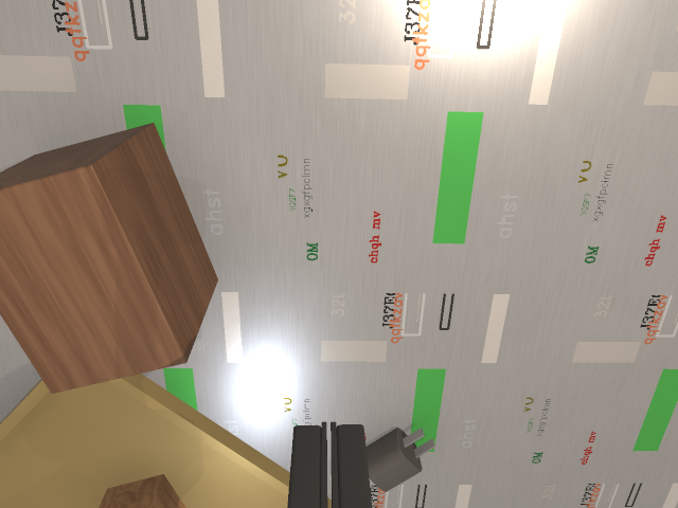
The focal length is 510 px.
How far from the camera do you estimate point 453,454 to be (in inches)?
14.11

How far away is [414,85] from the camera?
24.9 centimetres

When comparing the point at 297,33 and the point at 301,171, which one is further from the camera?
the point at 301,171

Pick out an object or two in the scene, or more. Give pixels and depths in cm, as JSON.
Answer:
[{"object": "block", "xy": [101, 260], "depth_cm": 20.1}, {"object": "plug", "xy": [395, 457], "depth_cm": 32.4}]

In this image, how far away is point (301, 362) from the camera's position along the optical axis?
32.0 cm

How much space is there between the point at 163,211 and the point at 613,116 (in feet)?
0.747

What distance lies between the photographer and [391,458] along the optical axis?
0.325 meters

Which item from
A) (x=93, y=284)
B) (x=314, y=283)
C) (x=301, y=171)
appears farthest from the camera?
(x=314, y=283)

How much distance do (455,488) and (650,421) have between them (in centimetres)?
14.3

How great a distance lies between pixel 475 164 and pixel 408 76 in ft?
0.190

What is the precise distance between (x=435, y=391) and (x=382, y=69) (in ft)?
0.666

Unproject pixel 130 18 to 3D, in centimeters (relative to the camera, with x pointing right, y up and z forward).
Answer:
(-9.5, 10.8, 23.3)

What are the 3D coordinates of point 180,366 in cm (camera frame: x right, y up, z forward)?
(-9.9, -7.0, 31.8)

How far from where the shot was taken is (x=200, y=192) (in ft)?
0.885

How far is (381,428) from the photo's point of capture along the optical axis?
0.346 meters

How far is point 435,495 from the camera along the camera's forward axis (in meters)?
0.376

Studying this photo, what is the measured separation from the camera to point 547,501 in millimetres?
382

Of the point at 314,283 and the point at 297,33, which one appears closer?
the point at 297,33
